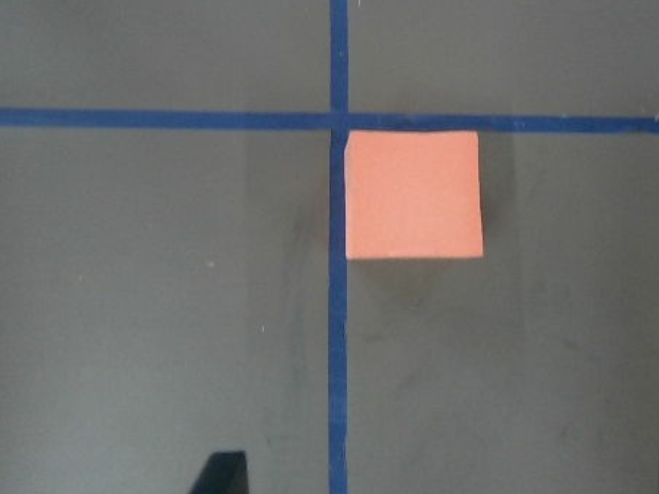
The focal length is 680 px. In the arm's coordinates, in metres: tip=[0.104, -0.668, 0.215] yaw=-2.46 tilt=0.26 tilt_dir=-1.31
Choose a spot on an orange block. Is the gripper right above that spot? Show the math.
Orange block: at (411, 181)
Going straight down, the gripper lands at: (384, 379)
Offset right in the image ≈ 0.010 m
Offset up in the image ≈ 0.098 m
Image right, in the arm's axes = (cos(yaw), sin(yaw)) = (cos(-2.46), sin(-2.46)) = (-0.777, -0.630)
Image up, in the arm's axes = (-sin(yaw), cos(yaw)) = (0.630, -0.777)
Move = offset right × image right + offset up × image up = 0.010 × (-0.777, -0.630) + 0.098 × (0.630, -0.777) = (0.054, -0.082) m
Target = tip + move = (0.104, -0.668) + (0.054, -0.082) = (0.158, -0.750) m
Length of the move = √(0.054² + (-0.082)²) = 0.098 m
Lined up (within 0.02 m)? 0.098 ≥ 0.02, so no
